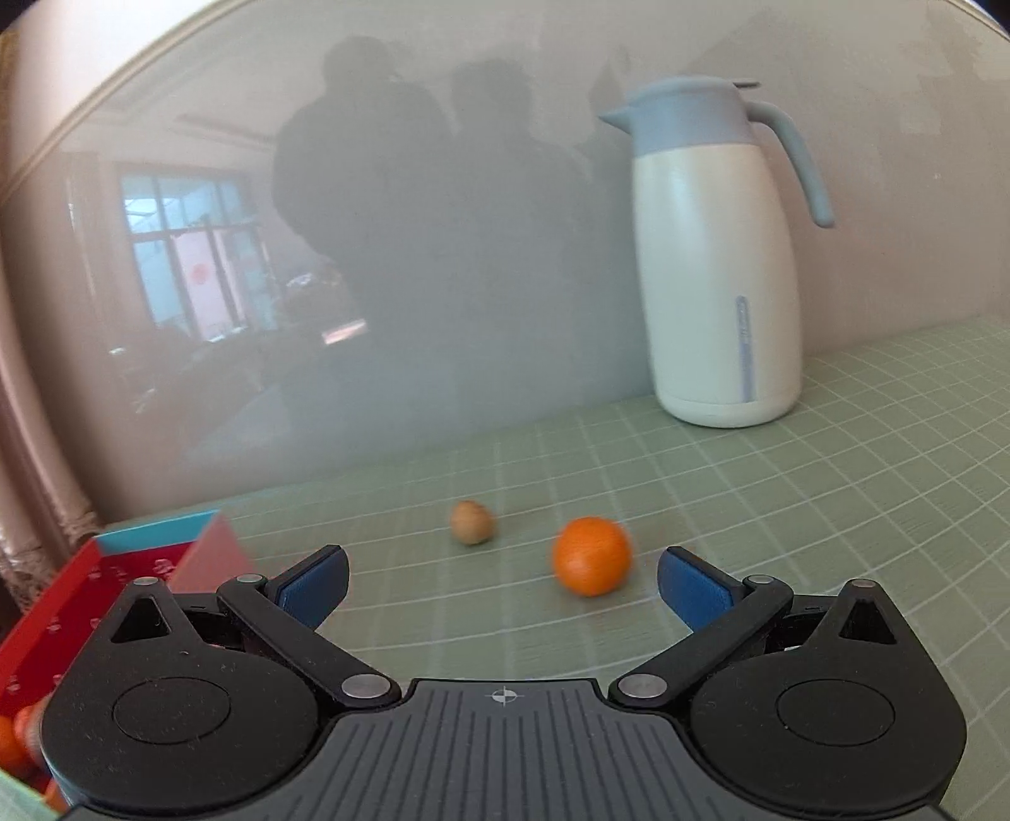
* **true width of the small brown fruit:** 2.8 cm
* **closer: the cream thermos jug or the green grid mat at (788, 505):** The green grid mat
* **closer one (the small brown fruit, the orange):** The orange
